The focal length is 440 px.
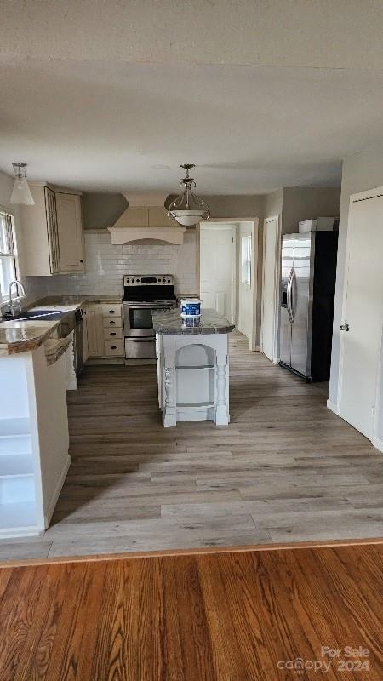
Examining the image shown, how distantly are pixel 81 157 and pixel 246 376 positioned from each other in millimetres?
3146

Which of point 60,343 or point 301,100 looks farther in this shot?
point 60,343

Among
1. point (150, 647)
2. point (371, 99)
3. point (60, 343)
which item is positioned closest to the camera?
point (150, 647)

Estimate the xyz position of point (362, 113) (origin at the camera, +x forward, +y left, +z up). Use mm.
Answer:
(2674, -1037, 1372)

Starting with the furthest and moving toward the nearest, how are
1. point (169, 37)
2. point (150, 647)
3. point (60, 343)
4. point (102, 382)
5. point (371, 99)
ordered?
point (102, 382), point (60, 343), point (371, 99), point (169, 37), point (150, 647)

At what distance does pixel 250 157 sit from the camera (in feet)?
13.0

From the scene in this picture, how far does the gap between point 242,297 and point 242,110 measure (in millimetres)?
5899

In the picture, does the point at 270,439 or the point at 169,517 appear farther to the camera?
the point at 270,439

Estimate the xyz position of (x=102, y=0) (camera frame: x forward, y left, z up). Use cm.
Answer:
(154, 31, 119)

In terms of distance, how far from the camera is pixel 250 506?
2.73 metres

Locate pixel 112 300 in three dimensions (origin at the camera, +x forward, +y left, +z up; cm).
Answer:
(614, 109, 56)

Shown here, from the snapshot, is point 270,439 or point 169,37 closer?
point 169,37

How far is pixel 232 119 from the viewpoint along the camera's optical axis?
9.14 feet

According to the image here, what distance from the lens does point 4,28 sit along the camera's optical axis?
1.61 meters

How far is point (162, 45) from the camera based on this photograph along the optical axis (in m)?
1.67

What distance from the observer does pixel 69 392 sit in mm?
5004

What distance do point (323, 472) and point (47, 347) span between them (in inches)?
82.0

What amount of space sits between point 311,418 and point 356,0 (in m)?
3.27

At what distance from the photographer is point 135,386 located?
17.3ft

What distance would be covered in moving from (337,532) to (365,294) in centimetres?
203

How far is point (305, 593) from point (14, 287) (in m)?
4.50

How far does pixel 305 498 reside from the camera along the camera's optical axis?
2820mm

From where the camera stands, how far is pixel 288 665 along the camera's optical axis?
4.21 ft
